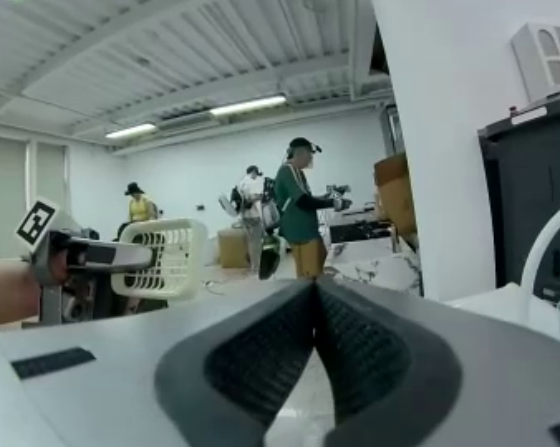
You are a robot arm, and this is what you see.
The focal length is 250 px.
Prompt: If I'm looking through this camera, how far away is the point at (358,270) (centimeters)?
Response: Roughly 118.4 cm from the viewpoint.

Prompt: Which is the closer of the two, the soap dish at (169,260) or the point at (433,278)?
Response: The soap dish at (169,260) is closest.

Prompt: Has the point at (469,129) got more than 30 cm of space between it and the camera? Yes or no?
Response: Yes.

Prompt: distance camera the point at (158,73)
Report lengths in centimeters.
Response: The point at (158,73) sits about 281.1 cm away.

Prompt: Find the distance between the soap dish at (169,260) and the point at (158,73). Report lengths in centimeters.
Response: Just about 353.1 cm.

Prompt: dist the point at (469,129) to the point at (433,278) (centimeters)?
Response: 58.3 cm or so.

